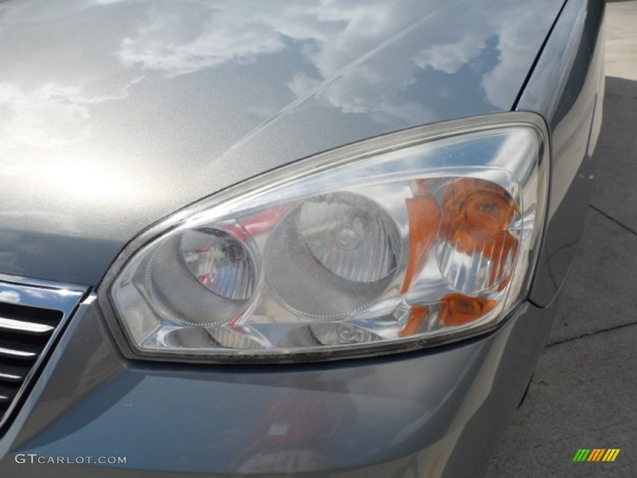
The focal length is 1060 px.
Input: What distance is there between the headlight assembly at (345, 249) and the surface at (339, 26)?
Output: In the real scene, the headlight assembly at (345, 249) and the surface at (339, 26) are separated by 47.8 cm, point to point.
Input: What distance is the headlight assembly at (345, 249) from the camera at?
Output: Along the camera's viewing axis, the headlight assembly at (345, 249) is 116.9 cm out.
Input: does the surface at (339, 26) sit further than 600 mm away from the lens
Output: Yes.
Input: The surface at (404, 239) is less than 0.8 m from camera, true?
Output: No.
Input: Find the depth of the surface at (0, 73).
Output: From the viewpoint of this photo, the surface at (0, 73) is 143.4 cm away.
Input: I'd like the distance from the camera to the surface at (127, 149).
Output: The estimated depth of the surface at (127, 149) from the camera is 124.3 cm.
